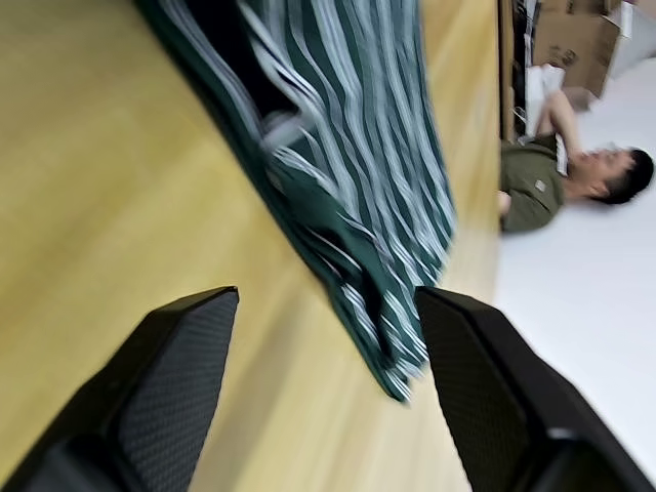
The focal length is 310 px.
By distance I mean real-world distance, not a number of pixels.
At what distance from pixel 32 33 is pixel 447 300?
0.415 feet

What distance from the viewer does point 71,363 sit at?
8.6cm

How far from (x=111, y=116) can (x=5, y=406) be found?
83 millimetres

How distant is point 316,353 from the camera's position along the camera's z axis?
0.179 meters

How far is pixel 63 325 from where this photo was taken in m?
0.084

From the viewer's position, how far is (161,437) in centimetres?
6.0

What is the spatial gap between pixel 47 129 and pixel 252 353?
0.339 feet

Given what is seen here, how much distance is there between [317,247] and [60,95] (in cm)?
11.3

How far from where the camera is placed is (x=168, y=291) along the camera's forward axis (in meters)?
0.109

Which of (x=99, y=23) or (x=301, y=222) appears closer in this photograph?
(x=99, y=23)

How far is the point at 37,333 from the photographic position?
0.080 metres

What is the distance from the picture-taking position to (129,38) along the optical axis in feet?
0.315

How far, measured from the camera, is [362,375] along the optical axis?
22.5 cm

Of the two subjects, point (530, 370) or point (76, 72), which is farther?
point (76, 72)

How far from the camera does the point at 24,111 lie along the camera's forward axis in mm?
76

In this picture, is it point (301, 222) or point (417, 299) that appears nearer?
point (417, 299)

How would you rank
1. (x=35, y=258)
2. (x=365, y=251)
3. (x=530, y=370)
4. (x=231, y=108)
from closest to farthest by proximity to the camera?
(x=530, y=370), (x=35, y=258), (x=231, y=108), (x=365, y=251)

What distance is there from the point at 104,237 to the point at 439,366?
0.104 meters

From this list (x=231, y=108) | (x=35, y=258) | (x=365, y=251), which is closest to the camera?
(x=35, y=258)

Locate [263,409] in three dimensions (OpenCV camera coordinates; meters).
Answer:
(-0.030, 0.068, 0.146)

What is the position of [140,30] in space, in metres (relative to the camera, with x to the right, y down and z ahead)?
(-0.060, -0.075, 0.099)

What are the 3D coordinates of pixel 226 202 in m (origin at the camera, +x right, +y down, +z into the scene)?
(-0.042, -0.026, 0.127)

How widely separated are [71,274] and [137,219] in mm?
24
